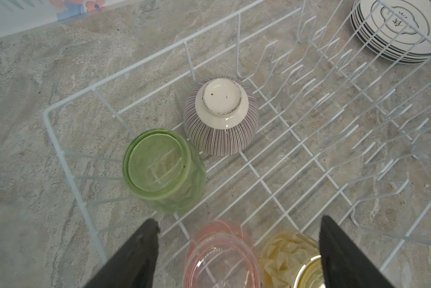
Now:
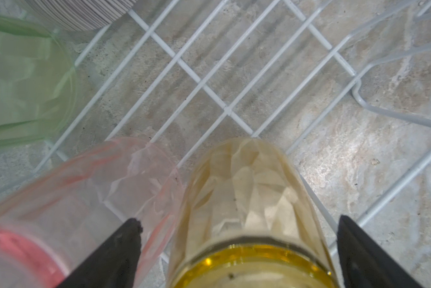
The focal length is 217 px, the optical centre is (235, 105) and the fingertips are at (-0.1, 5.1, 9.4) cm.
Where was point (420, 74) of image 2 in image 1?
[385, 212]
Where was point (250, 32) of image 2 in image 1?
[297, 173]
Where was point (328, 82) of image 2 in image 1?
[336, 207]
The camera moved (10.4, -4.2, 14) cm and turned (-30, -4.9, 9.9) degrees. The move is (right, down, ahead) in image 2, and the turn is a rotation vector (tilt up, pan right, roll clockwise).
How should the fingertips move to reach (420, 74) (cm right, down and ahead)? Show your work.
Same point in image 1: (385, 212)
Lens distortion: small, but non-square pixels can throw off triangulation
Depth ≈ 17.2 cm
Right of the camera ≈ 14.7 cm
Down from the camera ≈ -2.3 cm
From the fingertips = (right, down, depth) - fingertips = (14.7, -2.3, 17.2) - (-0.1, 5.1, 9.4) = (14.8, -7.4, 7.8) cm
Would the fingertips close on that exact spot? no
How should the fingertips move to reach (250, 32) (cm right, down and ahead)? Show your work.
Same point in image 1: (297, 173)
Lens distortion: small
Corrected for the turn = (297, 173) rotated by (30, 4.9, -9.9) degrees = (318, 44)
Shift in x = 318 - 250 = 68 px
Pixels from centre = 318 - 235 = 83 px
Depth = (focal length * move right - pixels from centre * move ahead) / shift = (217 * 10.4 - 83 * 14) / 68 = (2256.8 - 1162) / 68 = 1094.8 / 68 = 16.1 cm
Right of the camera ≈ 1.1 cm
Down from the camera ≈ -5.1 cm
From the fingertips = (right, down, depth) - fingertips = (1.1, -5.1, 16.1) - (-0.1, 5.1, 9.4) = (1.2, -10.2, 6.7) cm
Would the fingertips close on that exact spot? no
